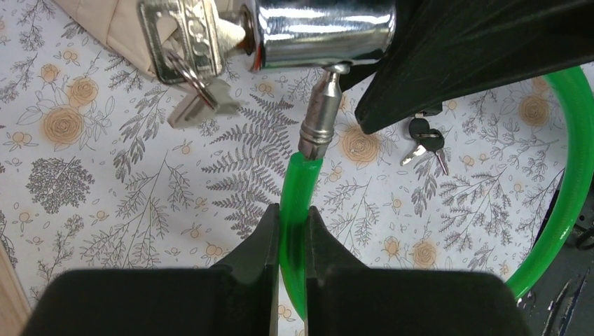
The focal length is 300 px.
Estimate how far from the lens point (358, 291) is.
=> 32 millimetres
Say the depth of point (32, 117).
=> 306 millimetres
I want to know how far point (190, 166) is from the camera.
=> 317 millimetres
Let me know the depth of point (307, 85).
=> 336 millimetres
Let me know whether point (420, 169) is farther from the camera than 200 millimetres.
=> yes
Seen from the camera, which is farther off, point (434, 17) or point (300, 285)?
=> point (300, 285)
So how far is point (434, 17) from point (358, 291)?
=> 76 millimetres
